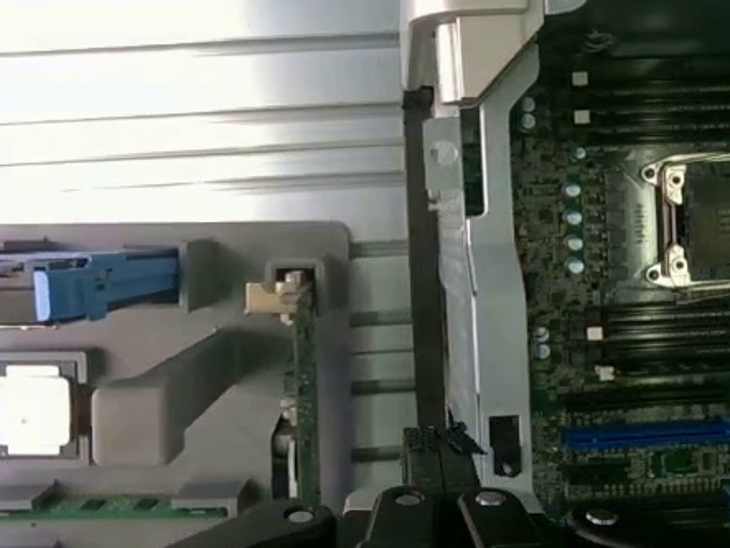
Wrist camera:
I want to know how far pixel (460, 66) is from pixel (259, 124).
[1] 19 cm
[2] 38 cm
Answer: [1]
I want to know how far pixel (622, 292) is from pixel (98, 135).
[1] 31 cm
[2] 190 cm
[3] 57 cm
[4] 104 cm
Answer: [1]
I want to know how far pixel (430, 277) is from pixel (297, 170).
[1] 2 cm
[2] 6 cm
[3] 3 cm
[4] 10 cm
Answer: [4]
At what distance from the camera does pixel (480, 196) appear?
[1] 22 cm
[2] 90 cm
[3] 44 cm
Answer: [1]
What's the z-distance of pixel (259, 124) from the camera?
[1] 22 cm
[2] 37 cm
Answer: [2]
